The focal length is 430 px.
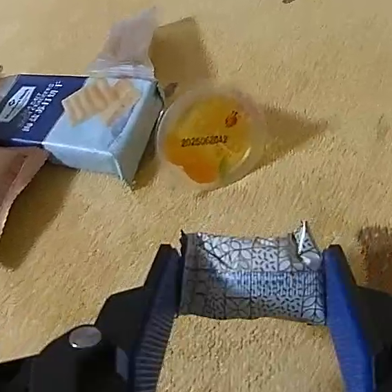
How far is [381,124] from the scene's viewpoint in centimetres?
17.9

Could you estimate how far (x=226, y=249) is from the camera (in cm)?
12.5

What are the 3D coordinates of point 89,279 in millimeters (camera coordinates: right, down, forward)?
(-45, 35, 172)

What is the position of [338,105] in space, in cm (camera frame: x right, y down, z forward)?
(6.8, -4.3, 19.2)

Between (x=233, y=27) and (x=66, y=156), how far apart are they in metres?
0.133

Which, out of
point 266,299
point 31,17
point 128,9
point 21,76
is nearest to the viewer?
point 266,299

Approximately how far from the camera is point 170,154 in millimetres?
171

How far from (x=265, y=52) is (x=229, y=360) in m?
0.168

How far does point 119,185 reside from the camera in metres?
0.198

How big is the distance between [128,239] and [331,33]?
6.44 inches

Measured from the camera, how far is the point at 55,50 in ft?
0.964

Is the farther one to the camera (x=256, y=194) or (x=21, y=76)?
(x=21, y=76)

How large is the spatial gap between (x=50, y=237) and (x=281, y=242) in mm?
114

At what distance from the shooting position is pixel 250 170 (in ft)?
0.602

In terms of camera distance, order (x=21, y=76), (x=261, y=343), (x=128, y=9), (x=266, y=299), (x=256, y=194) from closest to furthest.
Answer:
(x=266, y=299)
(x=261, y=343)
(x=256, y=194)
(x=21, y=76)
(x=128, y=9)

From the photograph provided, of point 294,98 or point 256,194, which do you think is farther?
point 294,98

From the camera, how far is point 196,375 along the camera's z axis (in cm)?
13.8

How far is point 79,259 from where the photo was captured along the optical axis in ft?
0.586

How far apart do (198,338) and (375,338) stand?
3.24 inches

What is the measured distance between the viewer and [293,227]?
0.530ft

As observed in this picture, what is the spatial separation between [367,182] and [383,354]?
10.6 cm

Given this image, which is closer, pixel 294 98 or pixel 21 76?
pixel 294 98

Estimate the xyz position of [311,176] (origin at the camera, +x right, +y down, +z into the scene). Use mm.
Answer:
(48, -8, 173)
